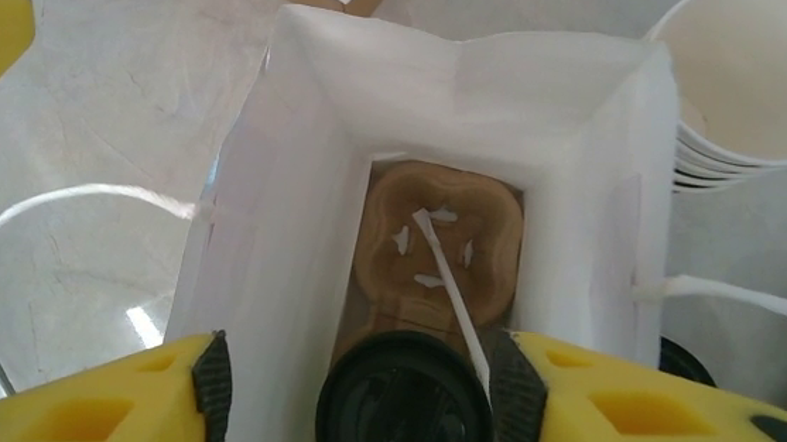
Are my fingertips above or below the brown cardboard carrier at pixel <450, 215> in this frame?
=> In the frame, the fingertips are below the brown cardboard carrier at pixel <450, 215>.
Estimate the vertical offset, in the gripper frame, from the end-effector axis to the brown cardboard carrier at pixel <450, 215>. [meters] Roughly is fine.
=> The gripper should go 0.15 m down.
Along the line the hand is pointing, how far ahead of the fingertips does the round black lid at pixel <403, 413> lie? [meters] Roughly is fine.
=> Close to 0.12 m.
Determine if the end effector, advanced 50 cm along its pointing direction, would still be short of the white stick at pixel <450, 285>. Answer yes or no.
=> no
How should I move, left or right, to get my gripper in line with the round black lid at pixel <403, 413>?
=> That's right.
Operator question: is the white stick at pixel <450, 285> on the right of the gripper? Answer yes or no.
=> yes
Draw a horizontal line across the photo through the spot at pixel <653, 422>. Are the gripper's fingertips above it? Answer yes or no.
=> Yes.
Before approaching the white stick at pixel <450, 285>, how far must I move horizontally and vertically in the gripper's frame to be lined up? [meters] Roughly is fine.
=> Move 0.07 m right and 0.18 m down.
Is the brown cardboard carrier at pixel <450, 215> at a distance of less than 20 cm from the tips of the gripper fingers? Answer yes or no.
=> no
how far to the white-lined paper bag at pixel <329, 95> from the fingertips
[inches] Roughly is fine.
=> Estimated at 6 in.
